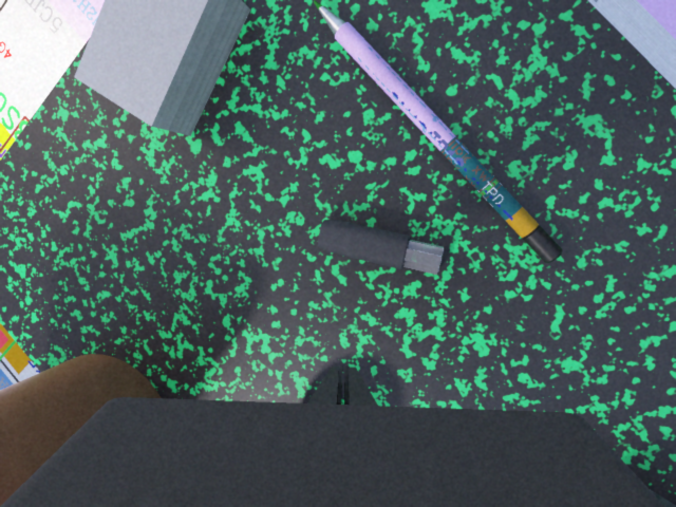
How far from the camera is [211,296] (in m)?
0.22

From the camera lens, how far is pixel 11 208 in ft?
0.80

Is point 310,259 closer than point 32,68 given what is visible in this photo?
Yes

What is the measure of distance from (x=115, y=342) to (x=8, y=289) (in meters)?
0.07

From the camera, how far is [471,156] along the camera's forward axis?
0.18 metres

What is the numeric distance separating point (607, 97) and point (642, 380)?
116 mm

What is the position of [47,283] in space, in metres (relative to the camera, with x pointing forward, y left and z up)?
(0.245, 0.163, -0.017)

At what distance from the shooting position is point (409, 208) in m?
0.19

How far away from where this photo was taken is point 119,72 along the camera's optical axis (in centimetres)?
18.6

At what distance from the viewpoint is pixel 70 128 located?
0.753ft

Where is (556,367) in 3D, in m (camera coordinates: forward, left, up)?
(0.188, -0.094, -0.049)

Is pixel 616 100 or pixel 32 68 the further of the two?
pixel 32 68

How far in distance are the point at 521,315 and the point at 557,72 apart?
101 mm

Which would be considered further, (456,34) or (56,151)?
(56,151)

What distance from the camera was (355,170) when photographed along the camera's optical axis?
7.79 inches

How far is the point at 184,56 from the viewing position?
0.587ft

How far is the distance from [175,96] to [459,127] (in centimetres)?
12.2
